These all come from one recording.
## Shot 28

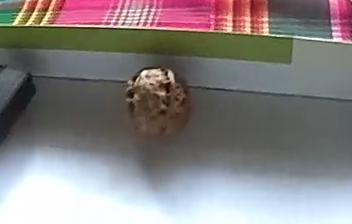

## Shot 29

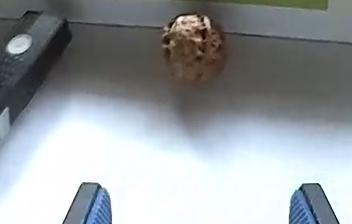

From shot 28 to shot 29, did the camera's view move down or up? down
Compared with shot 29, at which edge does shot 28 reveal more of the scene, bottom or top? top
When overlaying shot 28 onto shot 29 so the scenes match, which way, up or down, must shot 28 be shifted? up
